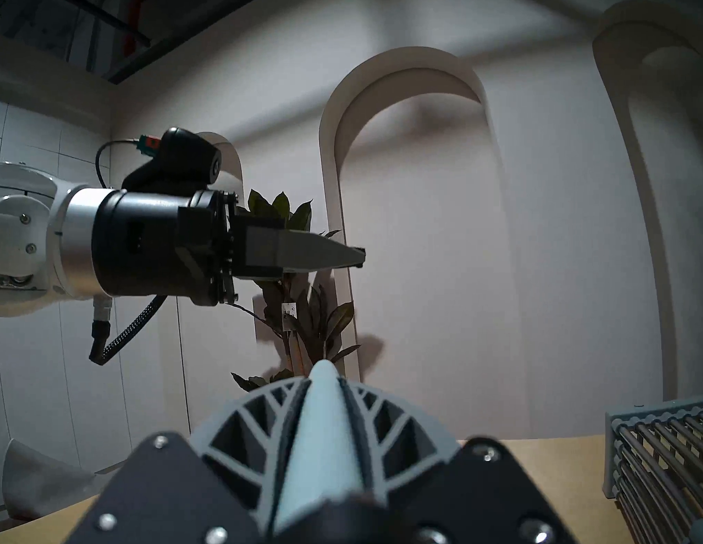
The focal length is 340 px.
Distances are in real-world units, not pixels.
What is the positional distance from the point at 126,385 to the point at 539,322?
254.4 centimetres

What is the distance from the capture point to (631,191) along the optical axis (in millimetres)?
1193

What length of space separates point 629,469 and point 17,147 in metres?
2.866

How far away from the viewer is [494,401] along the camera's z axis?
58.75 inches

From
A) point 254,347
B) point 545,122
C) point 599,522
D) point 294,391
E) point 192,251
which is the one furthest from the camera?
point 254,347

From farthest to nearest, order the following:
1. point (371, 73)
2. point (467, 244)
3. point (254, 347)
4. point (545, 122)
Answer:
point (254, 347), point (371, 73), point (467, 244), point (545, 122)

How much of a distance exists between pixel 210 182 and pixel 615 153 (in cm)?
156.4

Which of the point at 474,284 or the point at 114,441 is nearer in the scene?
the point at 474,284

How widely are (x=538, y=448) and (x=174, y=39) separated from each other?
3078mm

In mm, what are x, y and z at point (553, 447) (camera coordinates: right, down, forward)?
(274, 232, 416)

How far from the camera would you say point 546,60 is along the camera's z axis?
1.333 m

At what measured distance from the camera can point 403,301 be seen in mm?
1679

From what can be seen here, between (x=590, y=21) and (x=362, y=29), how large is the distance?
1.090m

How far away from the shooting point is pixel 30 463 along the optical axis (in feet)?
4.250

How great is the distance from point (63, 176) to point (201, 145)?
2562 millimetres

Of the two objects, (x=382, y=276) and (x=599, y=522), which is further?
(x=382, y=276)

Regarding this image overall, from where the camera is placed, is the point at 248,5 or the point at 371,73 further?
the point at 248,5

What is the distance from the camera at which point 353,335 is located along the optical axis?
1724 millimetres

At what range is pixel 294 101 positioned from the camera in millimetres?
1764

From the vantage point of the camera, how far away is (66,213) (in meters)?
0.183

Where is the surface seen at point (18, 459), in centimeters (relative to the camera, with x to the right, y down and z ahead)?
(-170.3, 95.7, 124.0)

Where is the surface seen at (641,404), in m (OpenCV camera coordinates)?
(1.103, 0.485, 1.112)

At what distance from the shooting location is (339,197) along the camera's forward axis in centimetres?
183.0
